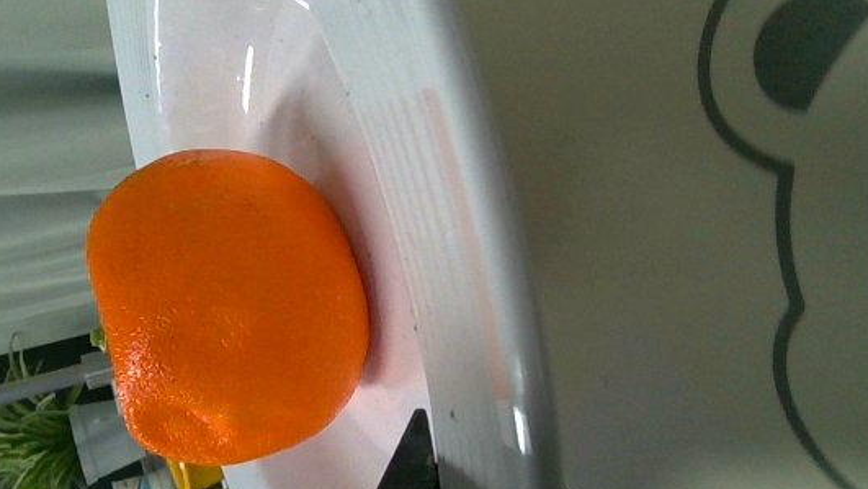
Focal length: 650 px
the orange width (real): 2.2 inches
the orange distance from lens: 5.3 inches
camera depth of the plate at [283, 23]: 5.8 inches
